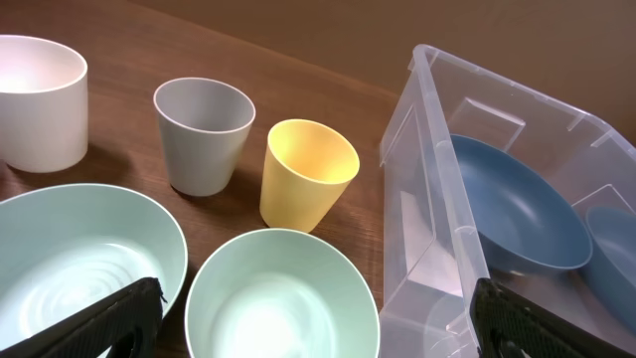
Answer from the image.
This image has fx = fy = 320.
Shifting my gaze from the grey cup seen at column 206, row 112 to the yellow cup seen at column 312, row 162 in this shot, do my eyes move left or right?
Right
If a person looks straight into the lens, is the yellow cup seen at column 312, row 162 on their right side relative to the grey cup seen at column 206, row 112?
No
